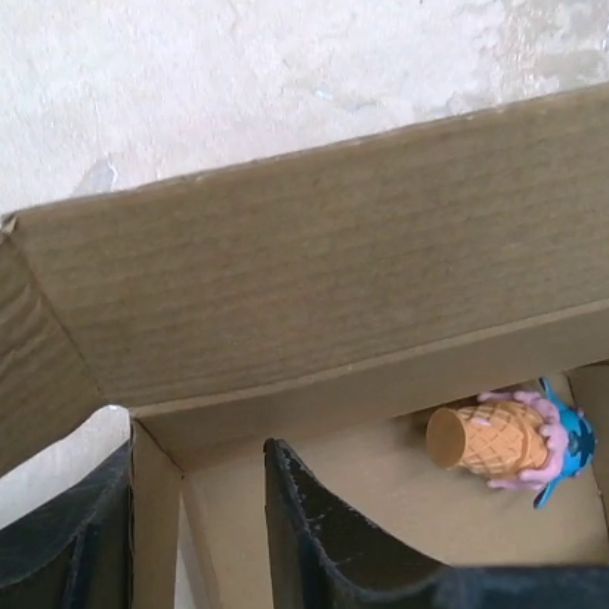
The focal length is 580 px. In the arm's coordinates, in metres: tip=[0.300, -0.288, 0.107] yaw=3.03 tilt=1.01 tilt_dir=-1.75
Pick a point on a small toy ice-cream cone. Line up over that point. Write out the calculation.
Small toy ice-cream cone: at (504, 438)
Going straight down, the gripper lands at: (201, 451)
Error right in the picture: about 0.113 m
Error up in the picture: about 0.006 m
Picture right, in the arm's axes = (cos(yaw), sin(yaw)) = (cos(3.03), sin(3.03)) = (-0.994, 0.111)
Picture up, in the arm's axes = (-sin(yaw), cos(yaw)) = (-0.111, -0.994)
Move = error right * picture right + error up * picture up = 0.113 * (-0.994, 0.111) + 0.006 * (-0.111, -0.994) = (-0.113, 0.007) m
Target = tip + move = (0.300, -0.288) + (-0.113, 0.007) = (0.187, -0.281) m
Length of the move = sqrt((-0.113)^2 + 0.007^2) = 0.113 m
Lined up before the move (within 0.02 m)? 0.113 >= 0.02, so no
